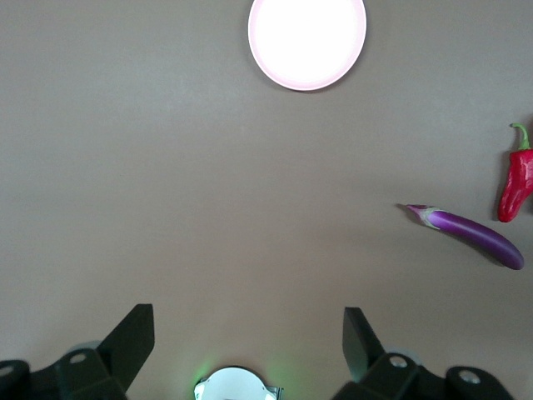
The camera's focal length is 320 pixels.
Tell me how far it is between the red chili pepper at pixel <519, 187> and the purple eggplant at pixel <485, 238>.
Straight line: 4.2 in.

